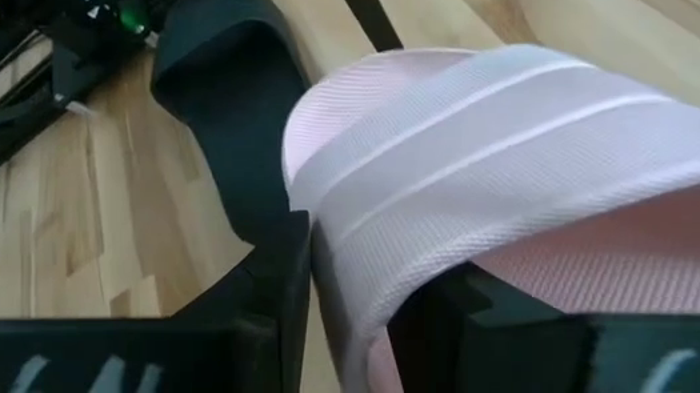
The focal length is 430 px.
Would you say the pink slide located at (x=503, y=159) is less than 1.9 centimeters from the gripper's fingertips? (yes/no)
No
Would lining up on the black slide located at (x=231, y=84) mean heading right? (yes/no)
No
How far ahead of the fingertips is the black slide located at (x=231, y=84), measured along the gripper's pointing direction? Tell me briefly.
19.8 centimeters more.
